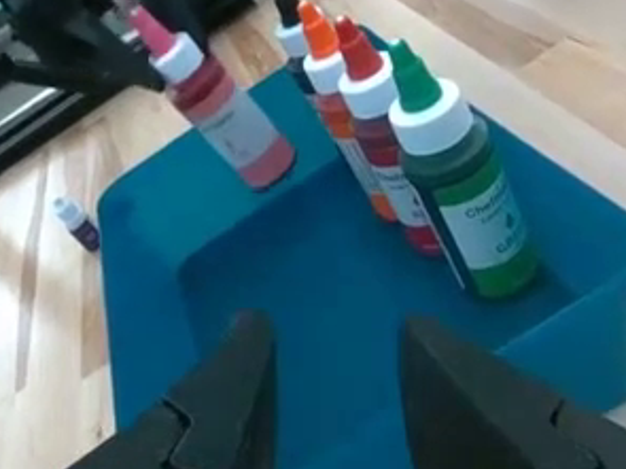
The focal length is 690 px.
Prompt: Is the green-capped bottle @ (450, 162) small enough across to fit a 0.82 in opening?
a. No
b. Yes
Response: a. No

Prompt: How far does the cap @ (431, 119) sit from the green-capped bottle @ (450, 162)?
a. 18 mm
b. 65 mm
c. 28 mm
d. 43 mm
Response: a. 18 mm

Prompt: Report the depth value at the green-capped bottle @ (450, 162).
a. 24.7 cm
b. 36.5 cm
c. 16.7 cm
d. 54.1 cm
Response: a. 24.7 cm

